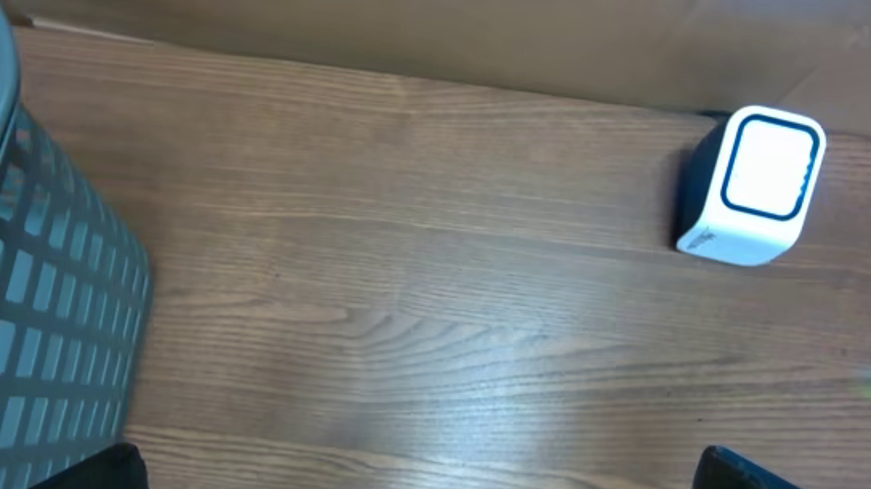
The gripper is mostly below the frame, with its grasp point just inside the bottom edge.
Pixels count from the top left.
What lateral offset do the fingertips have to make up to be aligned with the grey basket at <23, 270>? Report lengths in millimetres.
left 208
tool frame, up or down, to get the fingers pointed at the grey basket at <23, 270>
down
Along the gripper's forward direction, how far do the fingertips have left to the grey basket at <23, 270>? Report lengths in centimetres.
18.0
